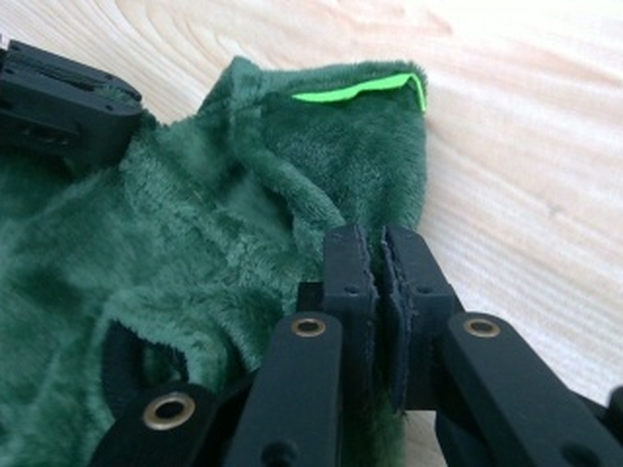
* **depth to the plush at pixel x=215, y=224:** 4.9 inches
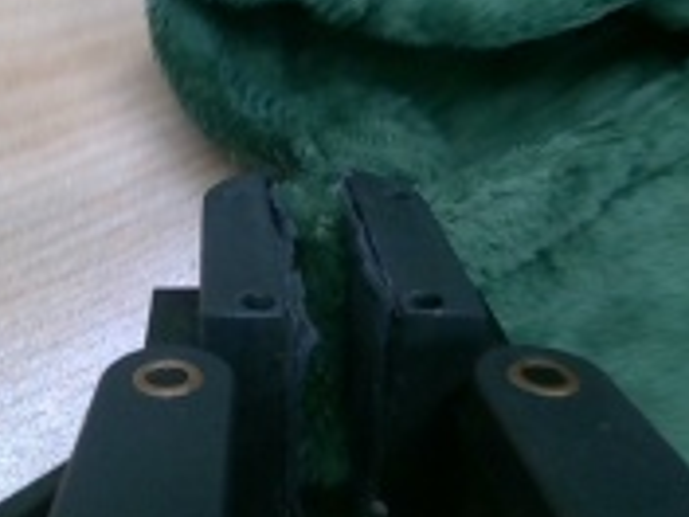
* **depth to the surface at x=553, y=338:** 4.1 inches
